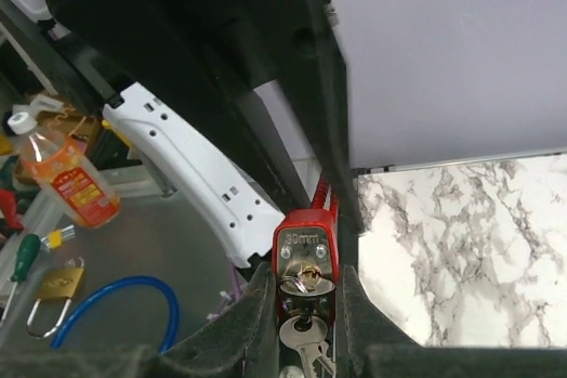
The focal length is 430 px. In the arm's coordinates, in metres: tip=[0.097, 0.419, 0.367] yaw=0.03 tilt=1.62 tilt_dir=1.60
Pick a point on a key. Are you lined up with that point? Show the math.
Key: pixel (303, 341)
Spot straight below the gripper: (312, 275)
Gap right in the image ~ -0.001 m
Gap up in the image ~ -0.028 m
Image right, in the arm's axes = (cos(yaw), sin(yaw)) = (cos(0.03), sin(0.03)) = (1.000, 0.030)
Image up, in the arm's axes = (-sin(yaw), cos(yaw)) = (-0.030, 1.000)
Move = gap right * image right + gap up * image up = -0.001 * (1.000, 0.030) + (-0.028) * (-0.030, 1.000) = (0.000, -0.028) m
Goal = tip + move = (0.097, 0.419) + (0.000, -0.028) = (0.097, 0.391) m
Length of the move = sqrt(0.000**2 + (-0.028)**2) = 0.028 m
Lined up (within 0.02 m)? 0.028 >= 0.02, so no
